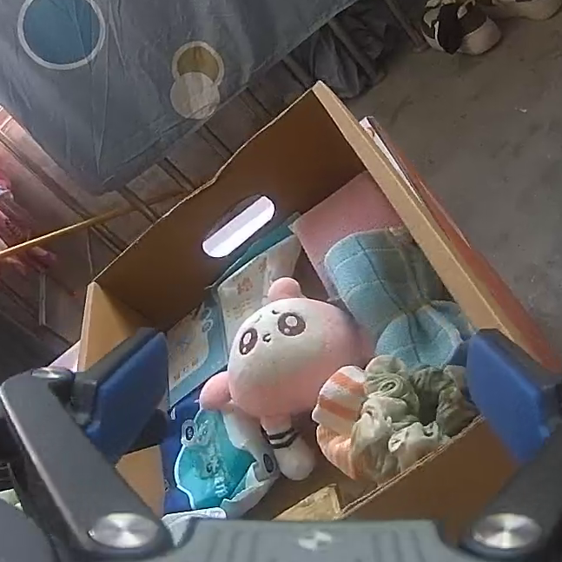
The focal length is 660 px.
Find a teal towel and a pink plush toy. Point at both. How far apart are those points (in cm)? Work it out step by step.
Teal towel: at (385, 280), depth ≈ 41.5 cm
Pink plush toy: at (294, 342), depth ≈ 40.1 cm
Difference in the image plane ≈ 6.9 cm
Depth difference = 41.5 - 40.1 = 1.4 cm
Straight-line distance = √(difference in the image plane² + depth difference²) = √(6.9² + 1.4²) = 7.0 cm
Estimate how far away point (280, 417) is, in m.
0.40
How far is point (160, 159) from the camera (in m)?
1.61
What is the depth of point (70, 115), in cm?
151.3
